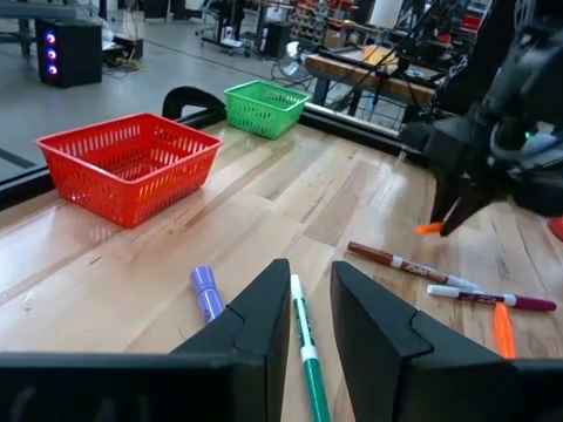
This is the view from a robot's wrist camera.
Q1. What distance separates the green marker at [307, 351] from the camera?
A) 10 inches B) 7 inches
A1. A) 10 inches

Q2. Depth check: is the point at [275, 117] in front of the point at [562, 402] from the camera's point of view?
A) Yes B) No
A2. B) No

Q3. How far into the scene is the point at [117, 192], counting from the camera?
A) 13 inches B) 27 inches
A3. A) 13 inches

Q4. From where this photo was taken, how far away is the point at [310, 269]?
A) 8 inches B) 24 inches C) 14 inches D) 41 inches
A4. C) 14 inches

